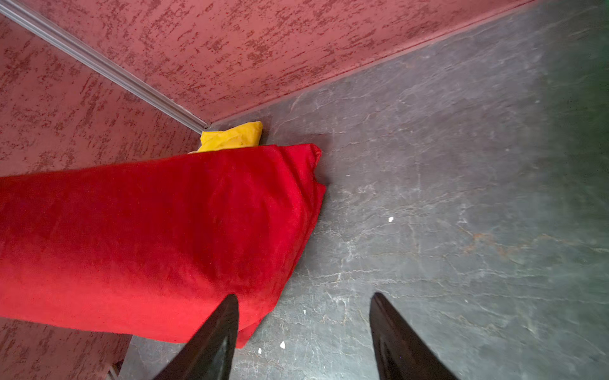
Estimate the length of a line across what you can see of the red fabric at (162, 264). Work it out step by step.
True span ≈ 18.7 cm
Opposite edges: (162, 159), (162, 340)
Apparent span = 340 - 159 = 181 px
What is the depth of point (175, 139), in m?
0.755
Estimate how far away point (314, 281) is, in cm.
33.1
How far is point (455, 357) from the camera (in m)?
0.216
